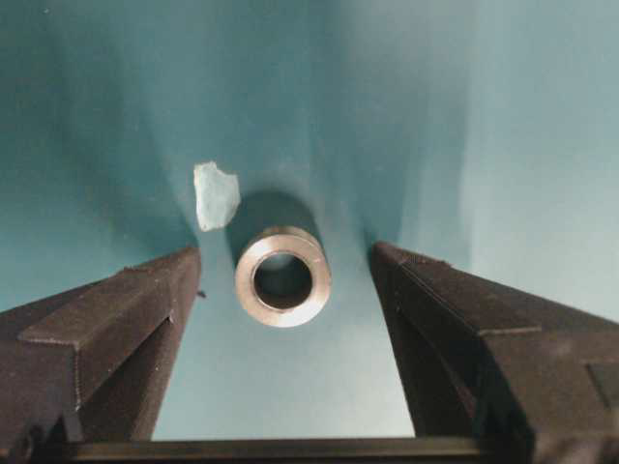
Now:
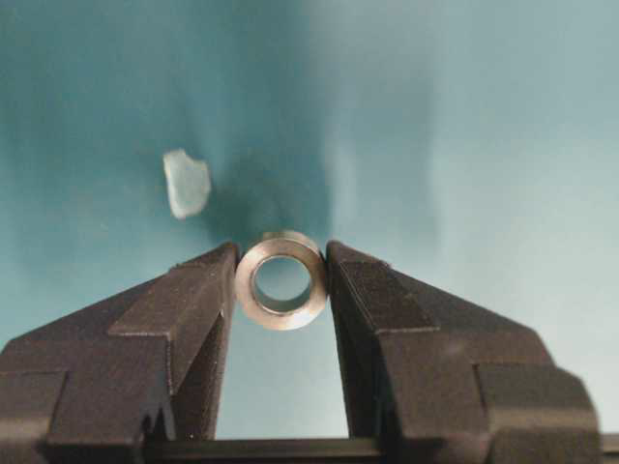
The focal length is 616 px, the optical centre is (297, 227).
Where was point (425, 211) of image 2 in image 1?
[447, 211]
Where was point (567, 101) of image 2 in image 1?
[612, 96]
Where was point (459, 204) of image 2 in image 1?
[485, 205]
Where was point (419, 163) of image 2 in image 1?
[444, 158]
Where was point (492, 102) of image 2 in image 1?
[530, 94]
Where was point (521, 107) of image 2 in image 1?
[561, 101]
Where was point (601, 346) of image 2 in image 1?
out of view
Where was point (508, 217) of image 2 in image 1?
[537, 221]
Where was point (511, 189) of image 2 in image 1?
[543, 191]
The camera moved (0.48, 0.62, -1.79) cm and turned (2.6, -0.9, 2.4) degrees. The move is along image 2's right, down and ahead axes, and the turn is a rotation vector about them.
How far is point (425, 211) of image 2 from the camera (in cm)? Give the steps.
Match in image 1: (447, 211)
Lens distortion: small
With the camera's turn undone = (447, 211) rotated by (-2.6, 0.9, -2.4) degrees = (457, 232)
Disparity in x = 457 - 425 = 32 px
Pixels from centre = 457 - 297 = 160 px
Depth = (focal length * move right - pixels from centre * move ahead) / disparity = (616 * 0.48 - 160 * (-1.79)) / 32 = (295.68 - (-286.4)) / 32 = 582.08 / 32 = 18.2 cm
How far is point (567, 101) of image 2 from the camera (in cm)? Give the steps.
Match in image 1: (612, 96)
Lens distortion: small
With the camera's turn undone = (612, 96) rotated by (-2.6, 0.9, -2.4) degrees = (616, 111)
Disparity in x = 616 - 567 = 49 px
Pixels from centre = 616 - 297 = 319 px
Depth = (focal length * move right - pixels from centre * move ahead) / disparity = (616 * 0.48 - 319 * (-1.79)) / 49 = (295.68 - (-571.01)) / 49 = 866.69 / 49 = 17.7 cm
